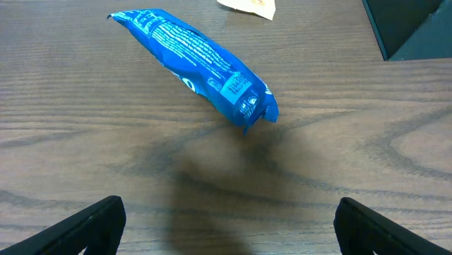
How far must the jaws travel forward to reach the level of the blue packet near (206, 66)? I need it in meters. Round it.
0.12
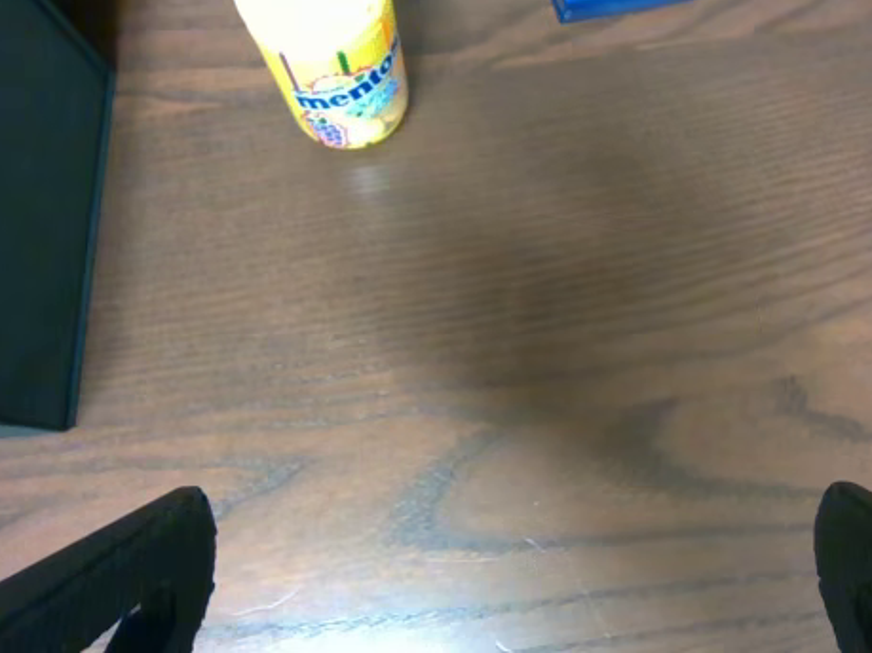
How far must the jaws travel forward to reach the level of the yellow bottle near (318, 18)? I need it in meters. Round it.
0.17
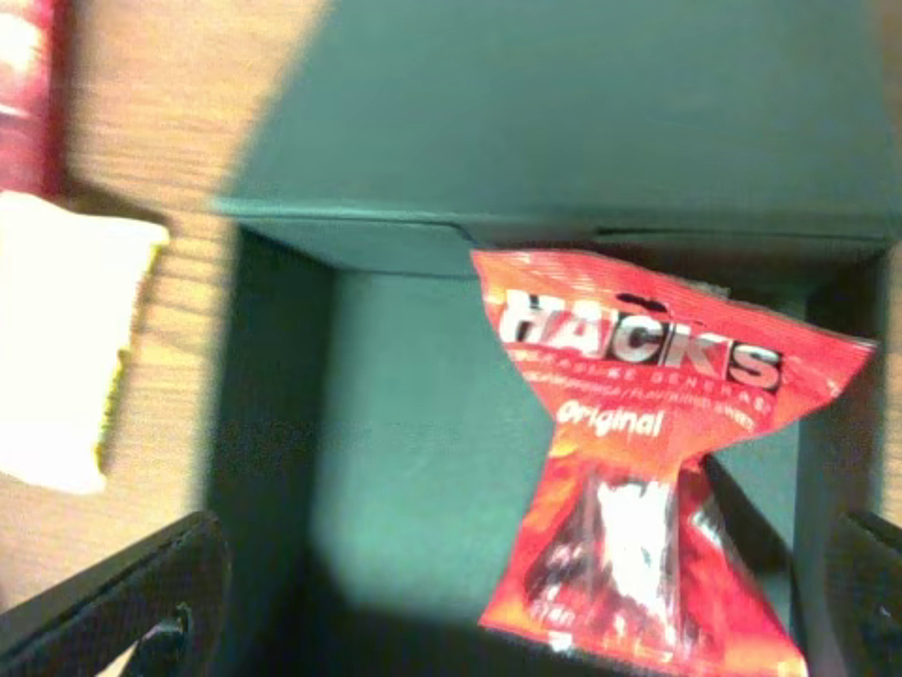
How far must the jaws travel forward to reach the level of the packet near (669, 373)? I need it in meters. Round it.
0.09
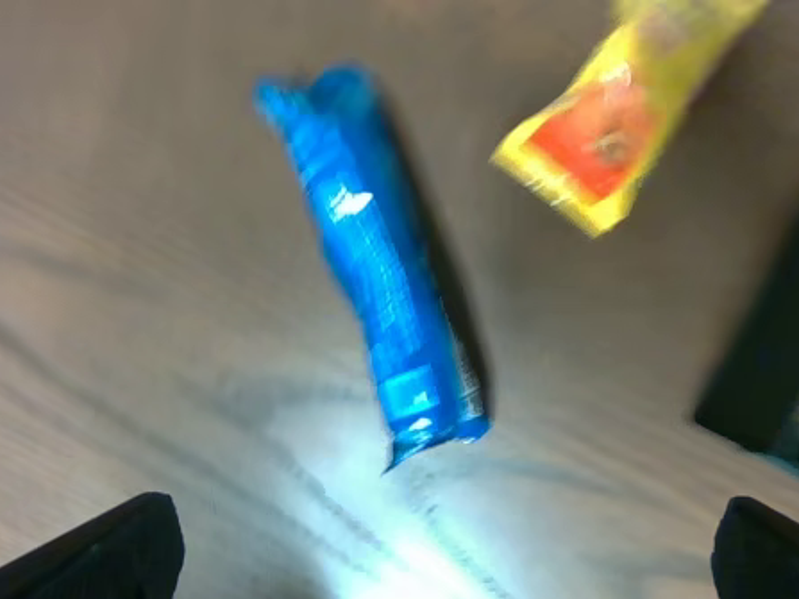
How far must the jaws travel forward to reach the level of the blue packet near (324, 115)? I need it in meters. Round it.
0.19
